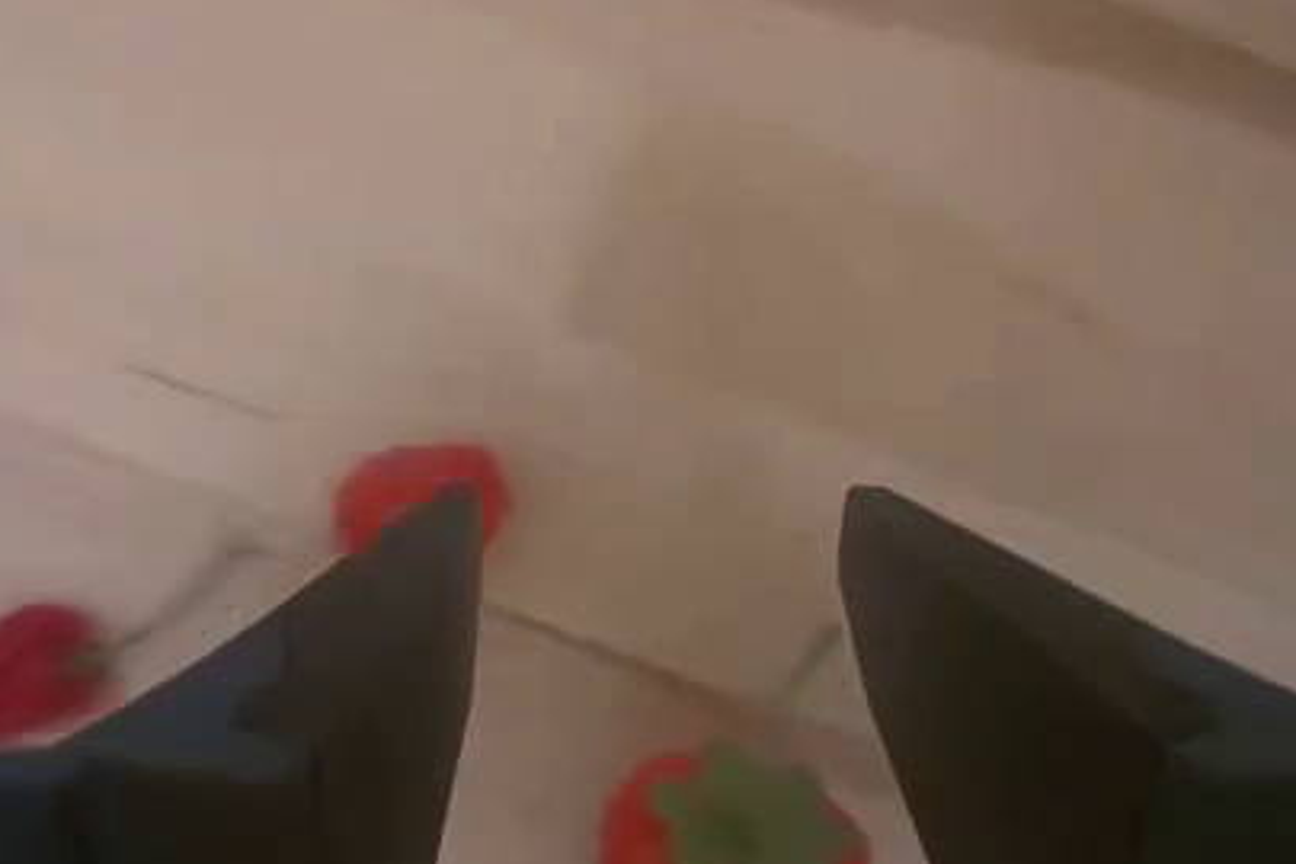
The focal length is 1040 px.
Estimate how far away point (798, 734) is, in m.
0.172
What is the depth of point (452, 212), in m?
0.180
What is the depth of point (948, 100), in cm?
18.6
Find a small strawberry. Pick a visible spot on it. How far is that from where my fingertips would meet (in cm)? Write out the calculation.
Where the fingertips would meet: pixel (678, 518), depth ≈ 10.9 cm
Small strawberry: pixel (731, 833), depth ≈ 16.4 cm
Forward = object depth - fingertip depth = 16.4 - 10.9 = 5.5 cm
Right of the fingertips ≈ 1.4 cm
Down from the fingertips ≈ 6.0 cm
Total distance = √(forward² + right² + down²) = √(5.5² + 1.4² + 6.0²) = 8.3 cm
